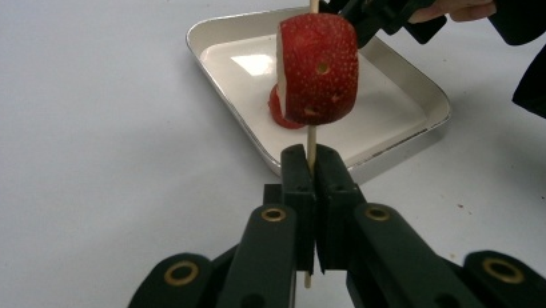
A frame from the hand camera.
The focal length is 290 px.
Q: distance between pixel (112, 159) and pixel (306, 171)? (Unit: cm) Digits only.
11.3
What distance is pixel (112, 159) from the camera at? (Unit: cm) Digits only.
14.8
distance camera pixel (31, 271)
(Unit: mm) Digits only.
113
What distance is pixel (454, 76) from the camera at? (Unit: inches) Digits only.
10.3
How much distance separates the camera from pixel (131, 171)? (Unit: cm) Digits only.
14.6
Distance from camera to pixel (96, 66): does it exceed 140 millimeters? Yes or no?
yes
